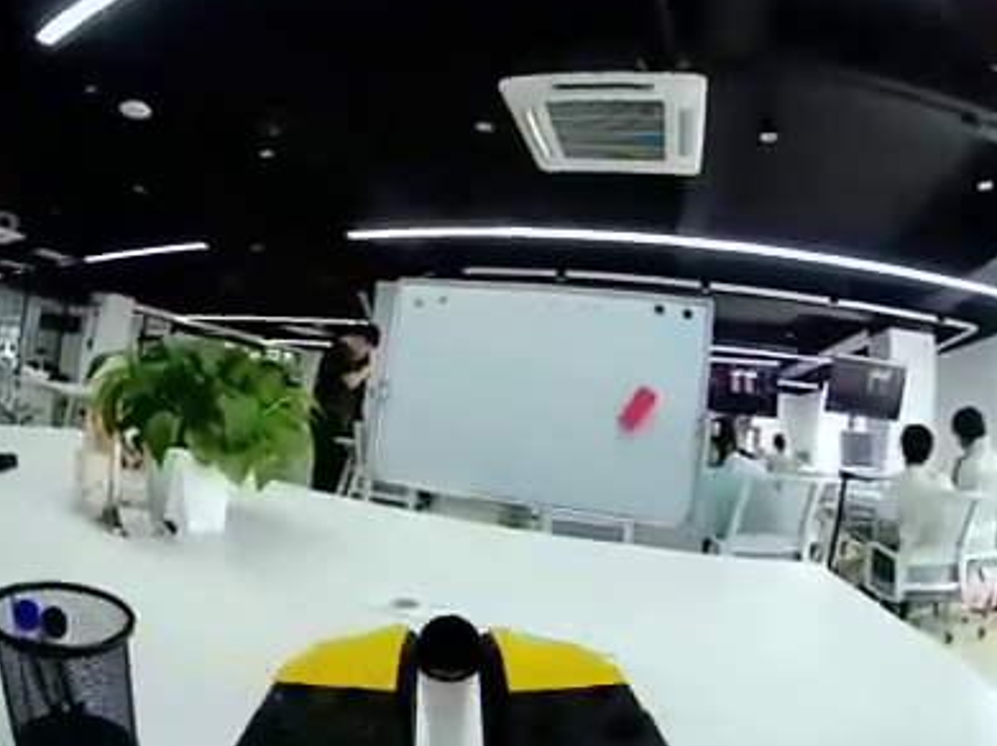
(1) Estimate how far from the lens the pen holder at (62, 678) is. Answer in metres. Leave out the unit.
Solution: 0.186
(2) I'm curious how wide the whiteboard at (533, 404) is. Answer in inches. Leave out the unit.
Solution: 24.4
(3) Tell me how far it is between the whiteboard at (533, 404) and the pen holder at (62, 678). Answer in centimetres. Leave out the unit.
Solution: 132.8
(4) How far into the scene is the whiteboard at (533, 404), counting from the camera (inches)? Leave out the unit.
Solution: 56.3
